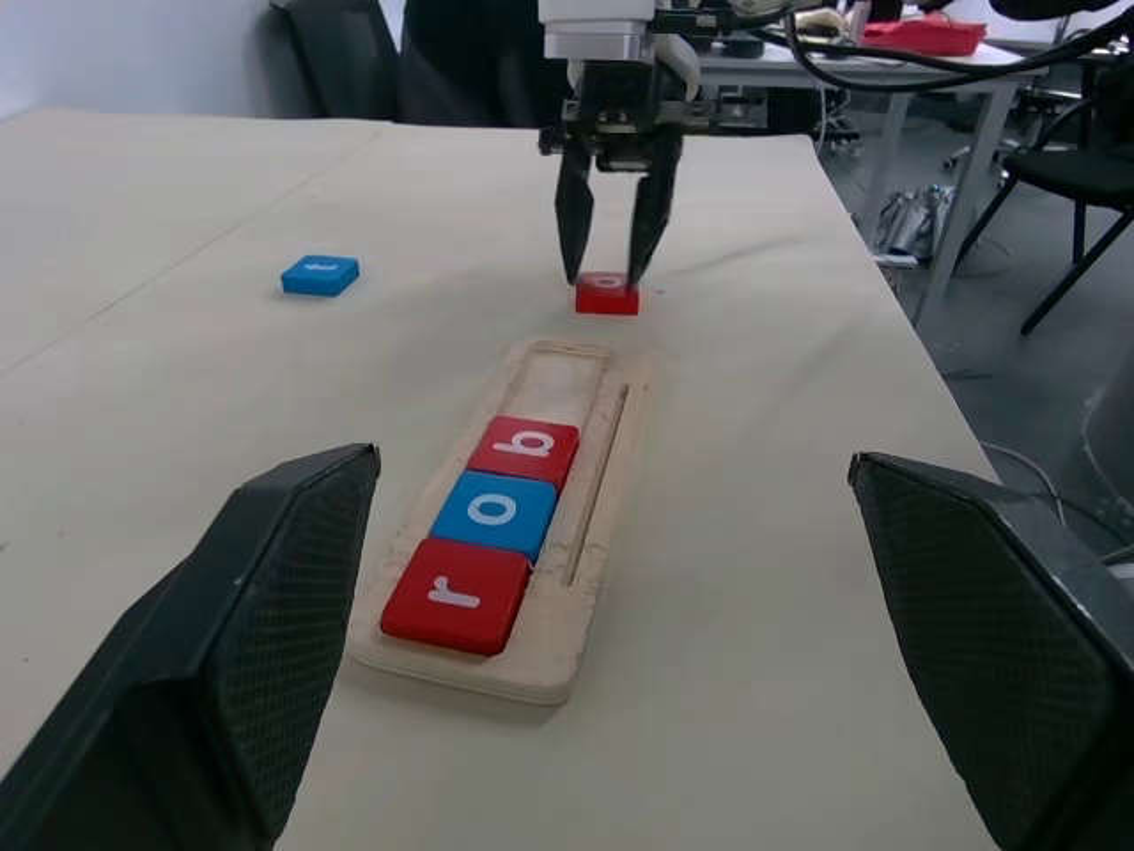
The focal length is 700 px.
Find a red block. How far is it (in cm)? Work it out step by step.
Pixel: (458, 593)
Edge pixels: (399, 583), (518, 608)
Apparent size = √((518 − 399)² + (608 − 583)²) = 122 px
Physical size ≈ 3.3 cm
Distance from the camera = focal length × physical size / apparent size = 700 × 3.3 / 122 = 18.9 cm
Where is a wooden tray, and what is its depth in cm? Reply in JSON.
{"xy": [592, 389], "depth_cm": 28.7}
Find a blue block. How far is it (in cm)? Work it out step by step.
Pixel: (502, 513)
Edge pixels: (447, 498), (548, 524)
Apparent size = √((548 − 447)² + (524 − 498)²) = 104 px
Physical size ≈ 3.3 cm
Distance from the camera = focal length × physical size / apparent size = 700 × 3.3 / 104 = 22.2 cm
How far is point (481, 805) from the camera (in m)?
0.151
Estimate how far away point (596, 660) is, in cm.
18.1
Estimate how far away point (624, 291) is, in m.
0.349
